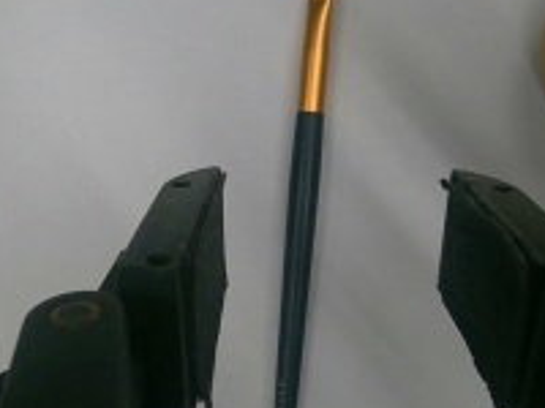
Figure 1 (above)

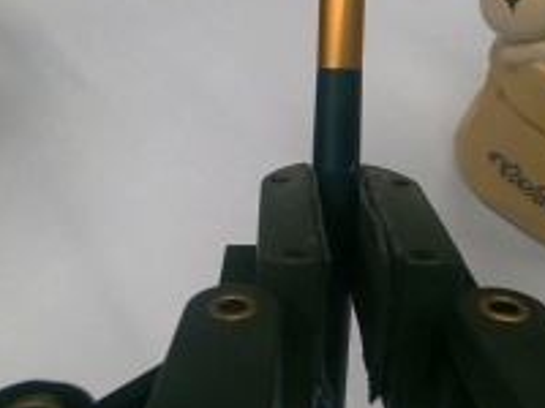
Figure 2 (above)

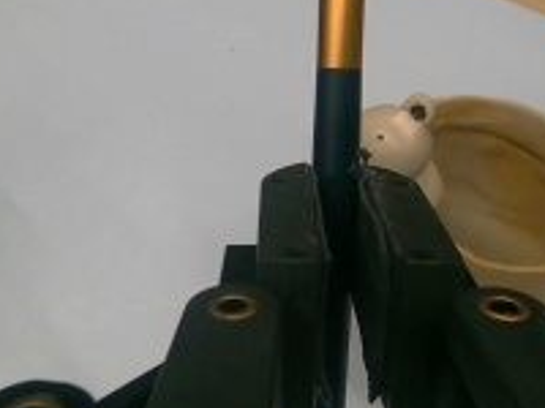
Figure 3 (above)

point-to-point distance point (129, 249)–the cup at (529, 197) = 18.1 cm
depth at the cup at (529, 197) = 22.7 cm
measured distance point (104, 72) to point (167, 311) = 17.8 cm
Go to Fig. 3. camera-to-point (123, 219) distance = 29.8 cm
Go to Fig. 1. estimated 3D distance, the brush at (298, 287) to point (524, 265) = 8.8 cm
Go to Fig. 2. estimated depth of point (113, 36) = 31.2 cm
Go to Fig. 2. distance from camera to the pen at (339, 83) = 8.7 cm
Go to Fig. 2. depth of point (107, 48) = 30.9 cm
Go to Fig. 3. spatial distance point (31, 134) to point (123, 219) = 9.2 cm
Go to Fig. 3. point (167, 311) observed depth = 26.3 cm
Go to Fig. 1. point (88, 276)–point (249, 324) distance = 4.7 cm
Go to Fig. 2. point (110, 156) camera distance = 27.1 cm
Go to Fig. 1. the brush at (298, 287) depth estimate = 15.9 cm
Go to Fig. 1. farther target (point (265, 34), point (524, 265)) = point (265, 34)
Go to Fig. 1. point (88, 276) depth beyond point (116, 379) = 10.6 cm
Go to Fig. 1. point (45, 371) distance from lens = 6.2 cm
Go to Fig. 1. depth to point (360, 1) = 16.5 cm
